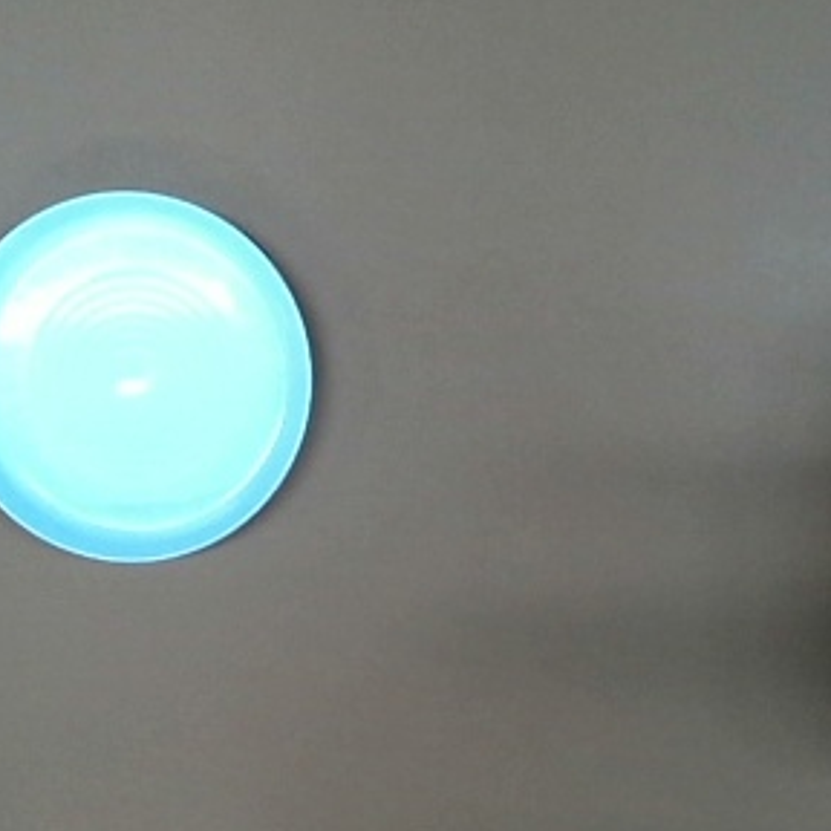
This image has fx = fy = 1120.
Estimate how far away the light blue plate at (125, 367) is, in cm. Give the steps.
True size ~ 18.7 cm
Opposite edges: (128, 191), (128, 561)
Size in the image = 561 - 191 = 370 px
Distance from the camera = focal length * true size / size in the image = 1120 * 18.7 / 370 = 56.6 cm
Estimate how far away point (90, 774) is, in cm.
60.8
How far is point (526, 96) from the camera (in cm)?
56.0
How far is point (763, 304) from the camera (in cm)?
57.0
